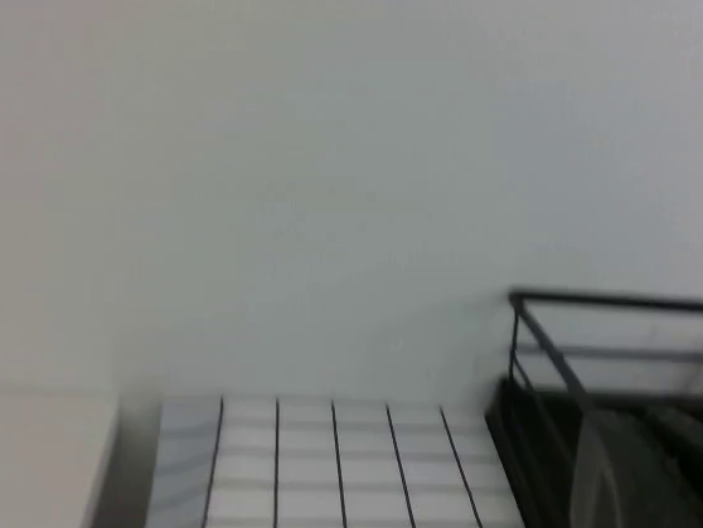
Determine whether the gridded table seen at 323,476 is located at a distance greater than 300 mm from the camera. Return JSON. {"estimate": true}
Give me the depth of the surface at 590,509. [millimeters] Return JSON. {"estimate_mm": 108}
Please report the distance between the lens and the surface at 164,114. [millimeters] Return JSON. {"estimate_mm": 584}
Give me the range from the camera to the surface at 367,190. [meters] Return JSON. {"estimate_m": 0.623}
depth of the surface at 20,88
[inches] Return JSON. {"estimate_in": 22.4}
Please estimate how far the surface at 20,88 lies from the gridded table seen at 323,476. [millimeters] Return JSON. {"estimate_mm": 379}
